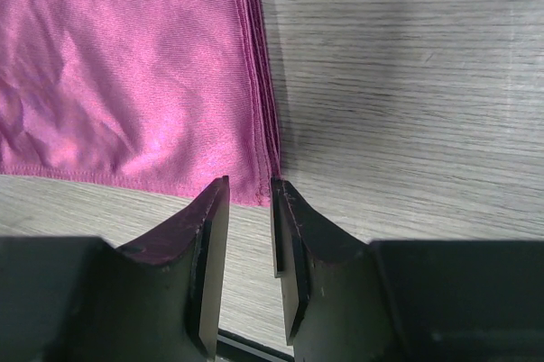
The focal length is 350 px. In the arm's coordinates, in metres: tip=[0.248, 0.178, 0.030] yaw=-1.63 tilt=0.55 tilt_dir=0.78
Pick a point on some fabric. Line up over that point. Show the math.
Fabric: at (117, 69)
Spot straight below the gripper: (263, 171)
Gap right in the picture ~ -0.075 m
Gap up in the picture ~ 0.038 m
Picture right, in the arm's axes = (cos(yaw), sin(yaw)) = (cos(-1.63), sin(-1.63)) = (-0.059, -0.998)
Picture up, in the arm's axes = (-sin(yaw), cos(yaw)) = (0.998, -0.059)
Move = gap right * picture right + gap up * picture up = -0.075 * (-0.059, -0.998) + 0.038 * (0.998, -0.059) = (0.042, 0.073) m
Target = tip + move = (0.248, 0.178) + (0.042, 0.073) = (0.290, 0.251) m
Length of the move = sqrt(0.042**2 + 0.073**2) = 0.084 m
Already lined up (within 0.02 m)? 0.084 >= 0.02, so no
